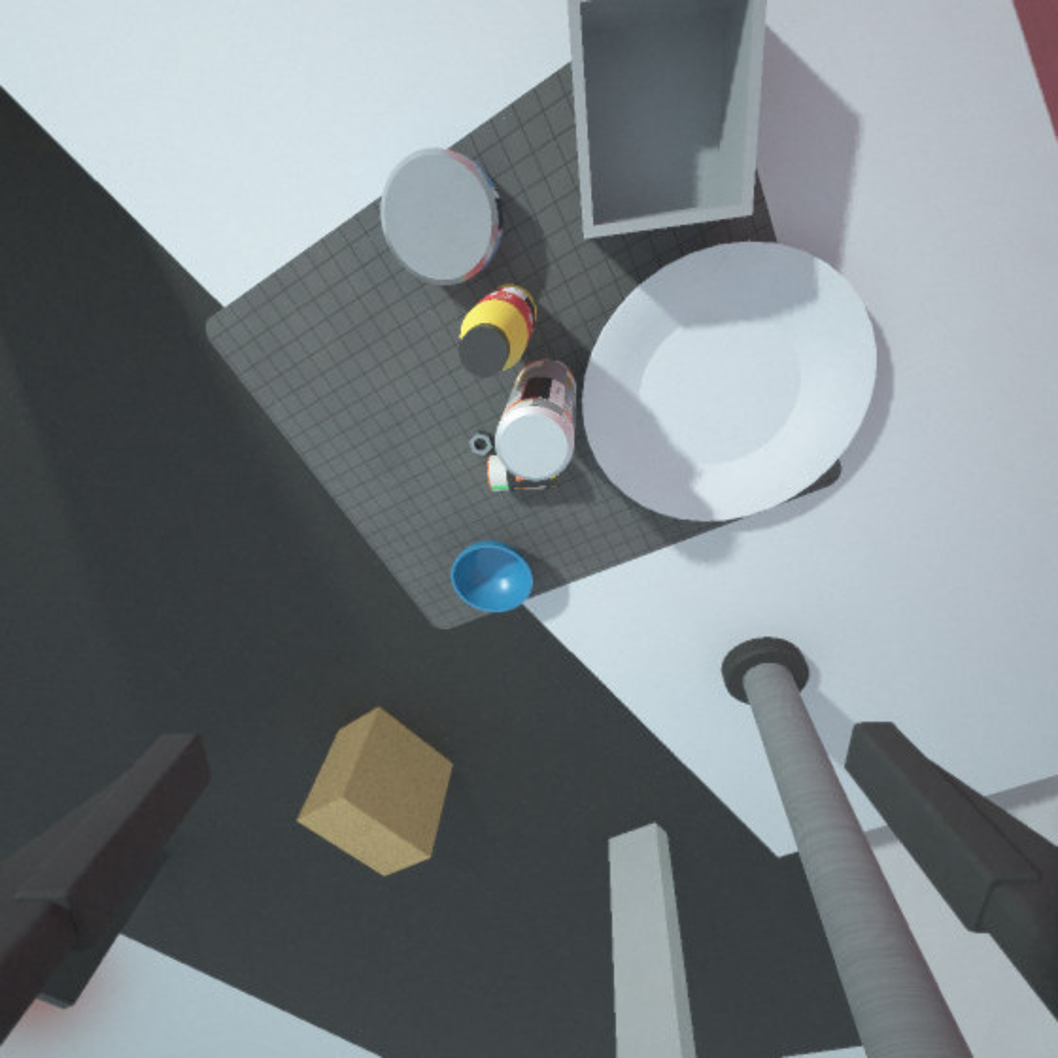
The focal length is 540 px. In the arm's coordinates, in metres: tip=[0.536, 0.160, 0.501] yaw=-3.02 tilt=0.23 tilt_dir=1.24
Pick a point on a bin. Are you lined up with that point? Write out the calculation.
Bin: pixel (665, 110)
Where the gripper would land: (573, 317)
Gap right in the picture ≈ 0.057 m
Gap up in the picture ≈ 0.132 m
Picture right, in the arm's axes = (cos(yaw), sin(yaw)) = (cos(-3.02), sin(-3.02)) = (-0.993, -0.121)
Picture up, in the arm's axes = (-sin(yaw), cos(yaw)) = (0.121, -0.993)
Move = gap right * picture right + gap up * picture up = 0.057 * (-0.993, -0.121) + 0.132 * (0.121, -0.993) = (-0.041, -0.138) m
Target = tip + move = (0.536, 0.160) + (-0.041, -0.138) = (0.495, 0.022) m
Distance to move = sqrt((-0.041)^2 + (-0.138)^2) = 0.144 m
Lined up (within 0.02 m)? 0.144 >= 0.02, so no
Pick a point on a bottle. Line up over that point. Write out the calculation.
Bottle: pixel (497, 322)
Where the gripper would land: (573, 317)
Gap right in the picture ≈ -0.045 m
Gap up in the picture ≈ 0.016 m
Picture right, in the arm's axes = (cos(yaw), sin(yaw)) = (cos(-3.02), sin(-3.02)) = (-0.993, -0.121)
Picture up, in the arm's axes = (-sin(yaw), cos(yaw)) = (0.121, -0.993)
Move = gap right * picture right + gap up * picture up = -0.045 * (-0.993, -0.121) + 0.016 * (0.121, -0.993) = (0.047, -0.010) m
Target = tip + move = (0.536, 0.160) + (0.047, -0.010) = (0.583, 0.150) m
Distance to move = sqrt(0.047^2 + (-0.010)^2) = 0.048 m
Lined up already (within 0.02 m)? 0.048 >= 0.02, so no
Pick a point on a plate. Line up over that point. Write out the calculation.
Plate: pixel (730, 380)
Where the gripper would land: (573, 317)
Gap right in the picture ≈ 0.132 m
Gap up in the picture ≈ -0.048 m
Picture right, in the arm's axes = (cos(yaw), sin(yaw)) = (cos(-3.02), sin(-3.02)) = (-0.993, -0.121)
Picture up, in the arm's axes = (-sin(yaw), cos(yaw)) = (0.121, -0.993)
Move = gap right * picture right + gap up * picture up = 0.132 * (-0.993, -0.121) + (-0.048) * (0.121, -0.993) = (-0.137, 0.032) m
Target = tip + move = (0.536, 0.160) + (-0.137, 0.032) = (0.399, 0.192) m
Distance to move = sqrt((-0.137)^2 + 0.032^2) = 0.141 m
Lined up already (within 0.02 m)? 0.141 >= 0.02, so no
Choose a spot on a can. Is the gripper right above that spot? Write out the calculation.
Can: pixel (539, 422)
Where the gripper would land: (573, 317)
Gap right in the picture ≈ -0.018 m
Gap up in the picture ≈ -0.042 m
Picture right, in the arm's axes = (cos(yaw), sin(yaw)) = (cos(-3.02), sin(-3.02)) = (-0.993, -0.121)
Picture up, in the arm's axes = (-sin(yaw), cos(yaw)) = (0.121, -0.993)
Move = gap right * picture right + gap up * picture up = -0.018 * (-0.993, -0.121) + (-0.042) * (0.121, -0.993) = (0.013, 0.044) m
Target = tip + move = (0.536, 0.160) + (0.013, 0.044) = (0.549, 0.204) m
Distance to move = sqrt(0.013^2 + 0.044^2) = 0.046 m
Lined up (within 0.02 m)? 0.046 >= 0.02, so no
